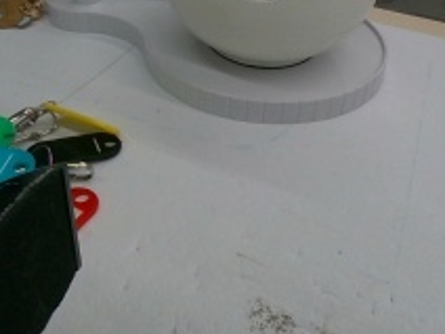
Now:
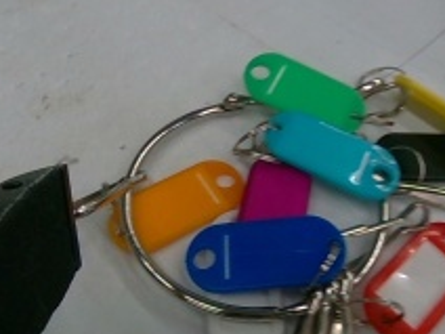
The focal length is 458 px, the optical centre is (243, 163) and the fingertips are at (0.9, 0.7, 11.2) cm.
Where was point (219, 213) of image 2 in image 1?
out of view
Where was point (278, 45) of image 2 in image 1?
out of view
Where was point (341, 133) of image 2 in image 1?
out of view
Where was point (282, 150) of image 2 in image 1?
out of view
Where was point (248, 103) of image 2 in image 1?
out of view
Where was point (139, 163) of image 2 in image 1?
out of view
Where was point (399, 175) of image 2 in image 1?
[34, 165]
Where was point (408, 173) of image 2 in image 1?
[41, 162]
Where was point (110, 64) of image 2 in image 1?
out of view
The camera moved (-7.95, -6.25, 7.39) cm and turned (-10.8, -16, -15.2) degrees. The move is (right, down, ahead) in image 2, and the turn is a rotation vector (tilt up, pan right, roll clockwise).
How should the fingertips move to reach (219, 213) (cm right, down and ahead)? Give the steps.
Same point in image 1: out of view, so can't triangulate
Depth ≈ 15.0 cm
Right of the camera = (x - centre x) · depth / focal length = (219 - 243) · 15.0 / 458 = -0.8 cm
Down from the camera = (y - centre y) · depth / focal length = (213 - 163) · 15.0 / 458 = 1.6 cm
Offset = (right, down, depth) - fingertips = (-0.8, 1.6, 15.0) - (0.9, 0.7, 11.2) = (-1.7, 0.9, 3.8) cm
Between the fingers? no
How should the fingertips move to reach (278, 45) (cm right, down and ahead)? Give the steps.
Same point in image 1: out of view, so can't triangulate
Depth ≈ 20.6 cm
Right of the camera = (x - centre x) · depth / focal length = (278 - 243) · 20.6 / 458 = 1.6 cm
Down from the camera = (y - centre y) · depth / focal length = (45 - 163) · 20.6 / 458 = -5.3 cm
Offset = (right, down, depth) - fingertips = (1.6, -5.3, 20.6) - (0.9, 0.7, 11.2) = (0.7, -6.0, 9.4) cm
Between the fingers? no
